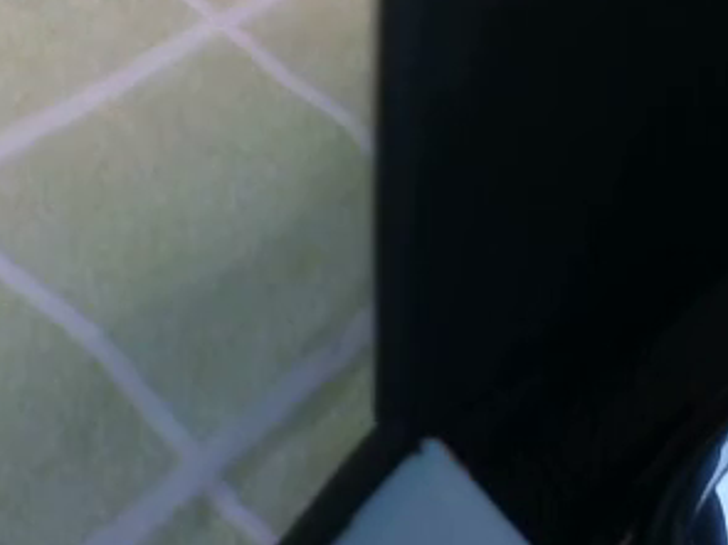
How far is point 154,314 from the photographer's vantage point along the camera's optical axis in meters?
0.153

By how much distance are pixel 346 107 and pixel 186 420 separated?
0.166ft

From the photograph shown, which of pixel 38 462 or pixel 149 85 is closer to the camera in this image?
pixel 38 462

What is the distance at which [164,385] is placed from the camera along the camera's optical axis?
0.486 ft

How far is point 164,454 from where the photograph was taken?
0.473 ft

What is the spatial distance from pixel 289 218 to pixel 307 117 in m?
0.016

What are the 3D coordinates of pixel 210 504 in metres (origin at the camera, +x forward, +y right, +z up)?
(0.143, -0.015, -0.022)

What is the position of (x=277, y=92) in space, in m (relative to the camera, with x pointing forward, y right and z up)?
(0.178, -0.010, 0.021)

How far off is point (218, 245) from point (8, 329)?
26 millimetres

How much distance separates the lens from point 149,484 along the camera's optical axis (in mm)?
142

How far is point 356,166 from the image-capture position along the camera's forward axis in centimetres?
17.5

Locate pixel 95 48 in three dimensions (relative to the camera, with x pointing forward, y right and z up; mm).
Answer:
(171, -30, 25)

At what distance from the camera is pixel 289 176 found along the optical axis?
0.562 feet

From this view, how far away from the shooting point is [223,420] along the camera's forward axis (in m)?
0.149

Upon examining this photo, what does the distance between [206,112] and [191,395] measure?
1.50 inches

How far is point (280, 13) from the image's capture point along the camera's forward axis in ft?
0.613

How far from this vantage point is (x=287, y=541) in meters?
0.135

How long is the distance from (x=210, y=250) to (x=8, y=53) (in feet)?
0.103
